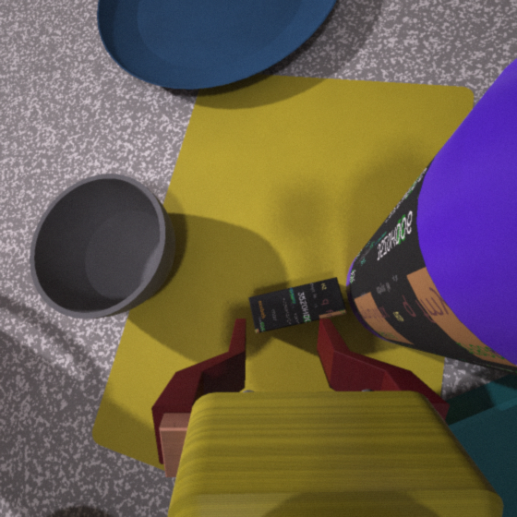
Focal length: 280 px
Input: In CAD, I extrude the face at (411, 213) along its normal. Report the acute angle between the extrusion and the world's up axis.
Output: 90°
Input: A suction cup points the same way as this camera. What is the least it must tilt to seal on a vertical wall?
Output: 74°
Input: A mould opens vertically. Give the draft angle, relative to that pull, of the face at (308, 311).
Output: 90°
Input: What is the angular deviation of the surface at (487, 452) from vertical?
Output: 90°
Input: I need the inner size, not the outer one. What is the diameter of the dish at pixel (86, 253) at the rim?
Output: 3.5 inches
